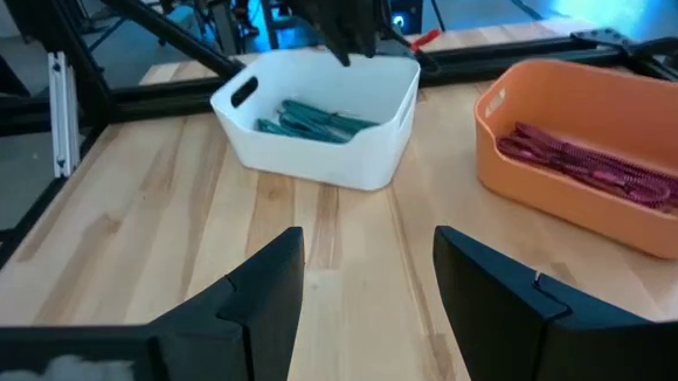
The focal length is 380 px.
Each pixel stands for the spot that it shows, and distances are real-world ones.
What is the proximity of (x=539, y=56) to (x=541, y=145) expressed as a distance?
0.211 meters

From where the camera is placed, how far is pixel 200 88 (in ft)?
1.771

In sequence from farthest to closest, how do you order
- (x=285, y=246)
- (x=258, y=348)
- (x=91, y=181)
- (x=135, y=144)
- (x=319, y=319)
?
1. (x=135, y=144)
2. (x=91, y=181)
3. (x=319, y=319)
4. (x=285, y=246)
5. (x=258, y=348)

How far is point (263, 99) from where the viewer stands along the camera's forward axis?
18.18 inches

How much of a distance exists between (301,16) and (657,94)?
1.048 ft

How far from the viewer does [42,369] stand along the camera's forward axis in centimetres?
3.6

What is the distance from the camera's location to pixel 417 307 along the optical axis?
285 millimetres

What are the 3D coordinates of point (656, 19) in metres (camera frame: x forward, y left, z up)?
(2.488, -2.127, 1.147)

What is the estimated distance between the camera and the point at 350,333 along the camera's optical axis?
27.4 centimetres

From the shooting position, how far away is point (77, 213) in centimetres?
39.7

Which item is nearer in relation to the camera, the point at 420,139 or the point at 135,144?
the point at 420,139

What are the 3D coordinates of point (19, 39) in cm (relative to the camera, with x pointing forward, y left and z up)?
(324.9, 276.3, 130.9)

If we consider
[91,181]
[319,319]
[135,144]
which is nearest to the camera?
[319,319]

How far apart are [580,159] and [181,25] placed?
467 millimetres

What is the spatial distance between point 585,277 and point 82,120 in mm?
597

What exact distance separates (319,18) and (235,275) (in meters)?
0.244

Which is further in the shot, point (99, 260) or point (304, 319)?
point (99, 260)

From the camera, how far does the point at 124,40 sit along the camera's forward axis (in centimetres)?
299.0

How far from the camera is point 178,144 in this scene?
47.5cm

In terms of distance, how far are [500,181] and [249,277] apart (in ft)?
1.032

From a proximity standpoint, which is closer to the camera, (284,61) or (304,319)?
(304,319)

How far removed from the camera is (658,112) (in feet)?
1.106

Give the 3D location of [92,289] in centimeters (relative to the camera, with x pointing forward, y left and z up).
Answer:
(32.4, 21.0, -8.4)
